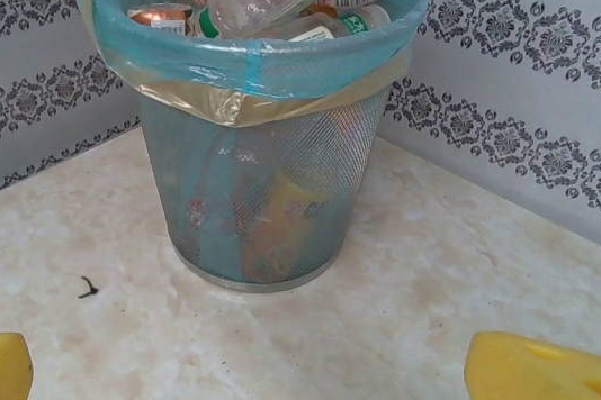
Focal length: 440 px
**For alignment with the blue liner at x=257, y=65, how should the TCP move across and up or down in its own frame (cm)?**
right: 0.7 cm, up: 2.2 cm

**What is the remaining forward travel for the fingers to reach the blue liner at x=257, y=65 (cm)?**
21.0 cm

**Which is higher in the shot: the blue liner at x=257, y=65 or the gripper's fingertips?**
the blue liner at x=257, y=65

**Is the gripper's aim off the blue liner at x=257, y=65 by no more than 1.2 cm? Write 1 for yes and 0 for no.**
0

